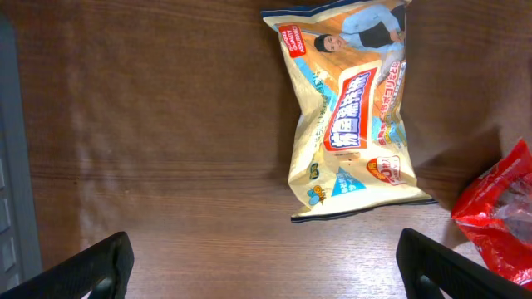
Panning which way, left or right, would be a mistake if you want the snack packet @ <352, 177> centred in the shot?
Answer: left
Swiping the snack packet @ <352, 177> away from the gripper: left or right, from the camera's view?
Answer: right
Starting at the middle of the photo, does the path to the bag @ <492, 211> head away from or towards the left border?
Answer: away from
